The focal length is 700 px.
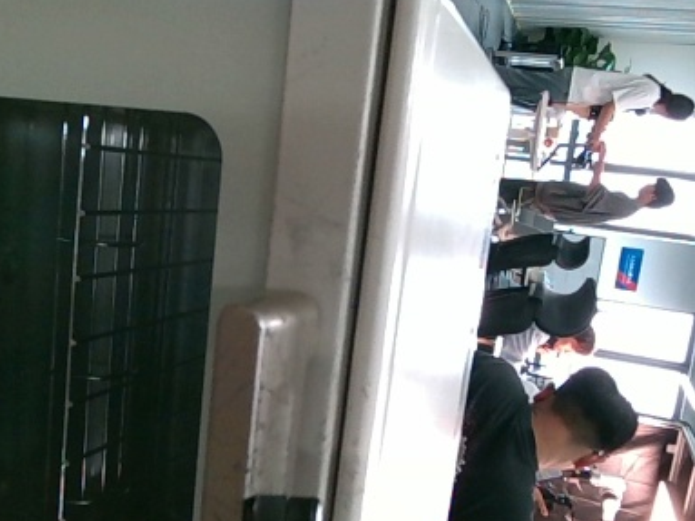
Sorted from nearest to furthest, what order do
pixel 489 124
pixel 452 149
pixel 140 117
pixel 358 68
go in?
pixel 358 68, pixel 140 117, pixel 452 149, pixel 489 124

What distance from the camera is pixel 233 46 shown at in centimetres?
17.6

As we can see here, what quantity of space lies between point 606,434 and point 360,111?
1.524 m

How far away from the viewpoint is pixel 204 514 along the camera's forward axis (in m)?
0.156

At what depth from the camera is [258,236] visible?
176 mm

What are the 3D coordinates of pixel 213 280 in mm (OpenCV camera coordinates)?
(-35, 5, 182)

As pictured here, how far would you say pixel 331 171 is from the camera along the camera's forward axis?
16.8cm

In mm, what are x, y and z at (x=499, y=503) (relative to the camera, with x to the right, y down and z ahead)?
(308, 492, 1399)

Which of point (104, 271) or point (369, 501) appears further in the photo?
point (104, 271)

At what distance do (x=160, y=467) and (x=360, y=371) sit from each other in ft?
0.276

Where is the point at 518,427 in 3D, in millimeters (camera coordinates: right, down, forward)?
(365, 358, 1490)

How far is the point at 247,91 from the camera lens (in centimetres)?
17.5

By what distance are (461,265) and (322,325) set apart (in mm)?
105

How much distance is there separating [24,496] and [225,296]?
10.8 centimetres

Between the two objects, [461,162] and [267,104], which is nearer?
[267,104]

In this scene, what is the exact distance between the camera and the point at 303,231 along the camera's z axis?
0.171 m

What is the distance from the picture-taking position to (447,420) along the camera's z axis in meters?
0.285

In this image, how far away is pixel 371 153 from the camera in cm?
16.6

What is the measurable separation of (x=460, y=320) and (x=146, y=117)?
0.145 metres

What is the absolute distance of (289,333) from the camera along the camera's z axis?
158mm

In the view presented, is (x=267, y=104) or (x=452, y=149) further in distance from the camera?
(x=452, y=149)

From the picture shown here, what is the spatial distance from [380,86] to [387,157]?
16 mm

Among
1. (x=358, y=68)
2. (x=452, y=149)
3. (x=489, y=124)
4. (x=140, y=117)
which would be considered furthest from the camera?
(x=489, y=124)
